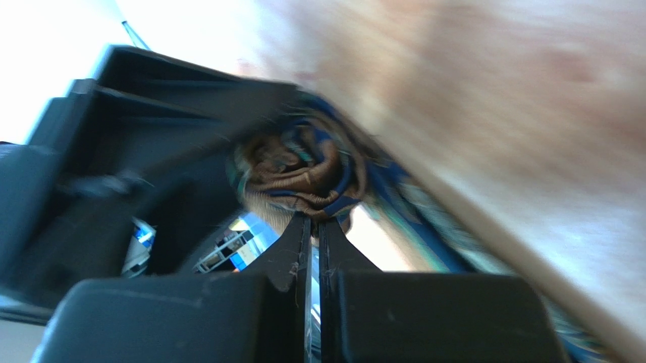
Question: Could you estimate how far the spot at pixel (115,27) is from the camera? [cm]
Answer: About 69.5 centimeters.

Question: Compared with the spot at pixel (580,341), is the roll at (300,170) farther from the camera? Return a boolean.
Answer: True

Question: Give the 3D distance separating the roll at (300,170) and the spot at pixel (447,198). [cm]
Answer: About 5.9 centimeters.

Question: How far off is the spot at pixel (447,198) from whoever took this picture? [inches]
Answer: About 4.6 inches.

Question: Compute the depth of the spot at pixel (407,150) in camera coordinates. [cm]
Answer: About 12.1 centimeters.

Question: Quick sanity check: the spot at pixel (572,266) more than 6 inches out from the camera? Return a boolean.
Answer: False

